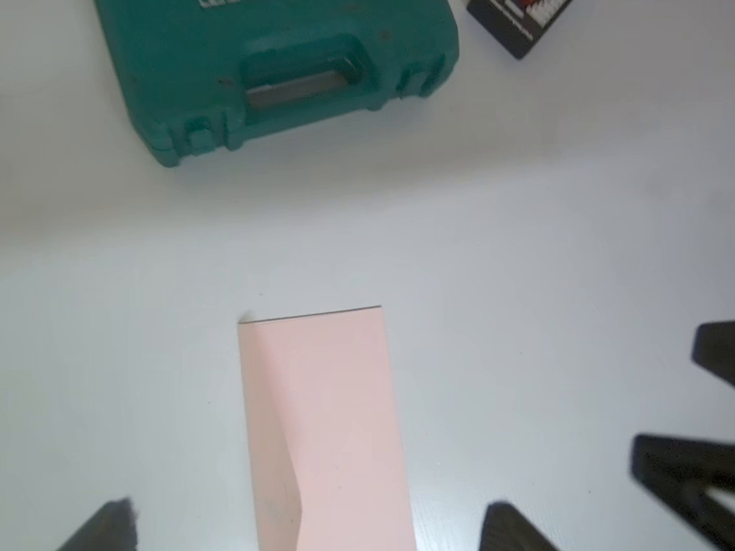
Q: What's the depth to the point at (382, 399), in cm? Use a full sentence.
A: From the lens, the point at (382, 399) is about 32.9 cm away.
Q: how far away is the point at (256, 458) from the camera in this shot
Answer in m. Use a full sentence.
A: The camera is separated from the point at (256, 458) by 0.295 m.
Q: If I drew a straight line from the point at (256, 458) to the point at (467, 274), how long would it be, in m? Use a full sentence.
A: The real-world distance between the point at (256, 458) and the point at (467, 274) is approximately 0.210 m.
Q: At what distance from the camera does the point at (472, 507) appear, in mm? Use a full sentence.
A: Along the camera's viewing axis, the point at (472, 507) is 336 mm out.
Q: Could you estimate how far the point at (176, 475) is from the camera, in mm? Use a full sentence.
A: In this image, the depth of the point at (176, 475) is roughly 277 mm.
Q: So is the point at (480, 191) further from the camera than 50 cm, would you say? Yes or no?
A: no
